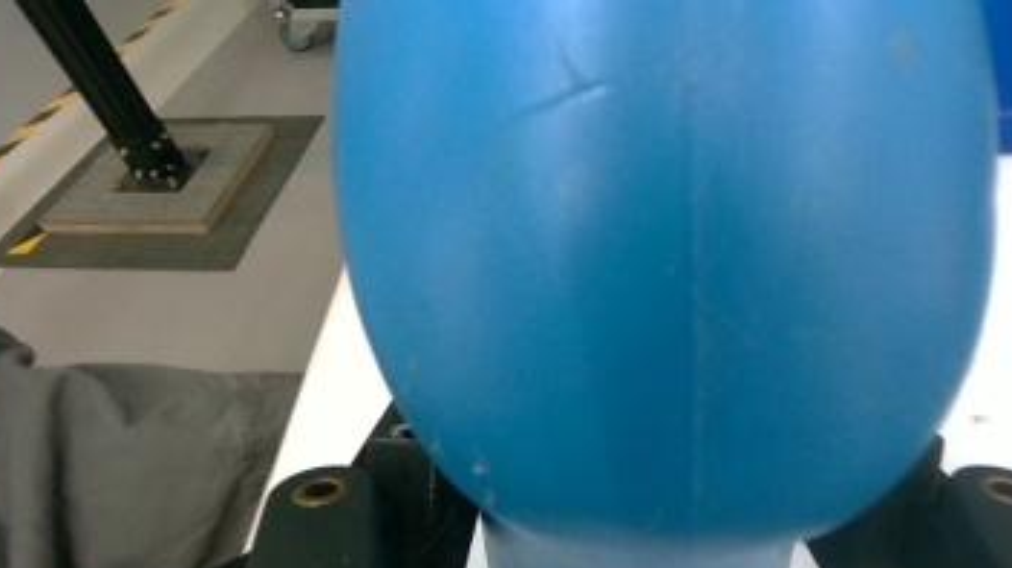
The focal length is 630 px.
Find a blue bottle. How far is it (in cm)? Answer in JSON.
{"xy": [667, 185], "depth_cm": 4.6}
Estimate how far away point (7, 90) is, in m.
1.877
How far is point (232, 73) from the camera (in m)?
1.965
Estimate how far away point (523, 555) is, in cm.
7.7
